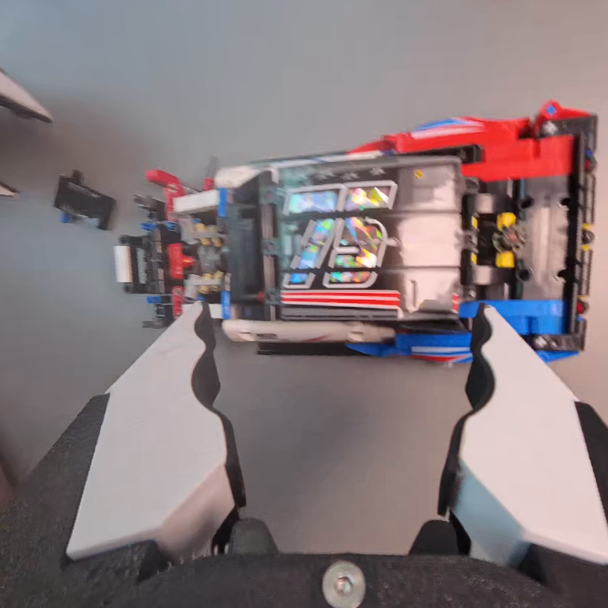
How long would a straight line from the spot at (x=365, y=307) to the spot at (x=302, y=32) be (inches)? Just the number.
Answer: 7.4
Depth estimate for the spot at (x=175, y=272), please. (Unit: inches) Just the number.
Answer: 9.6
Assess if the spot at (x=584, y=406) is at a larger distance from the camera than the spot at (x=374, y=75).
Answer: No
